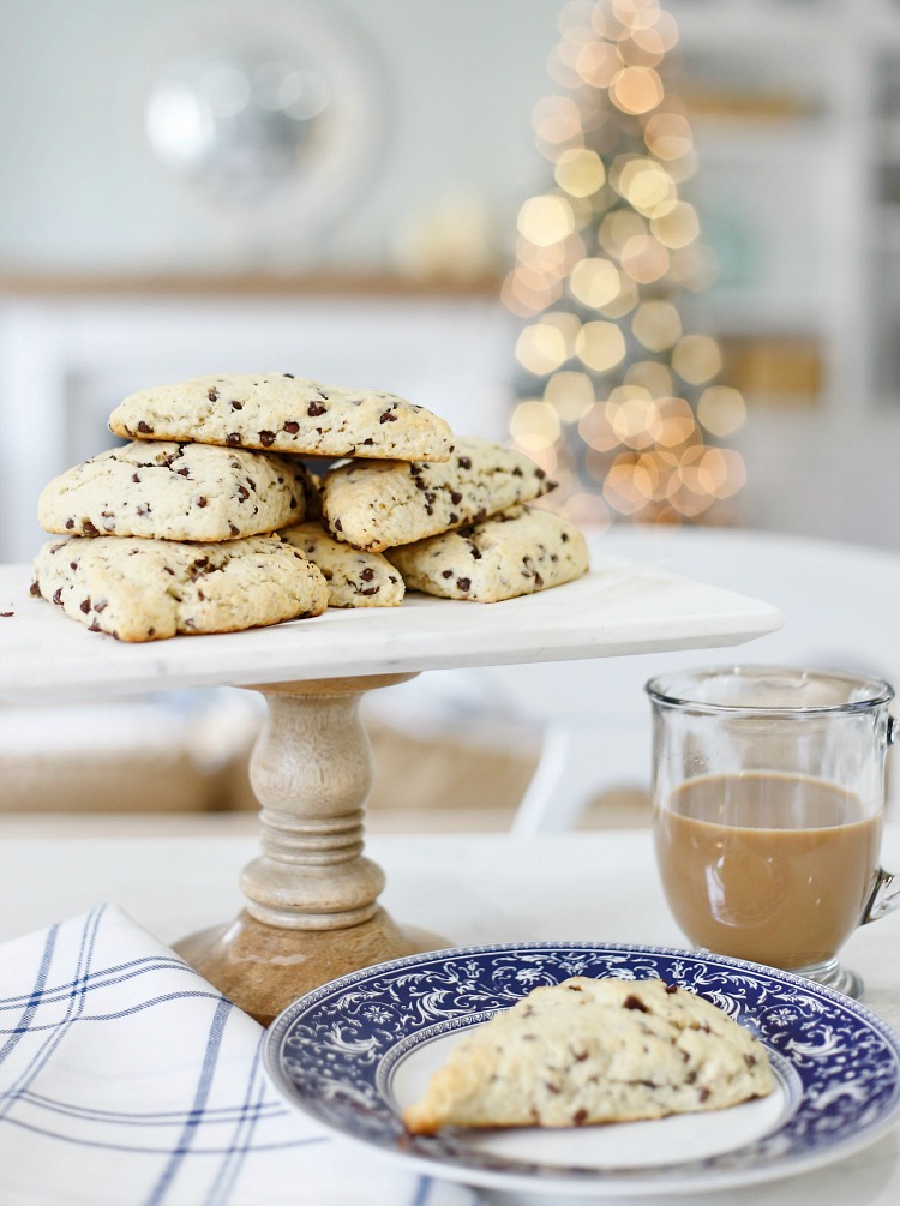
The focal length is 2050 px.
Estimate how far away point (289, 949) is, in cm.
76.5
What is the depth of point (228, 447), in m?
0.726
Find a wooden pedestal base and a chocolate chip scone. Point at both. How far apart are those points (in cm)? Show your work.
Wooden pedestal base: pixel (306, 858), depth ≈ 78.2 cm
Chocolate chip scone: pixel (595, 1059), depth ≈ 62.3 cm
Difference in the image plane ≈ 10.7 cm
Depth difference = 78.2 - 62.3 = 15.9 cm
Distance = √(difference in the image plane² + depth difference²) = √(10.7² + 15.9²) = 19.2 cm
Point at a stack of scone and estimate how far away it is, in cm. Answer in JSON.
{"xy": [288, 523], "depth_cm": 75.1}
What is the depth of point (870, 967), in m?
0.794
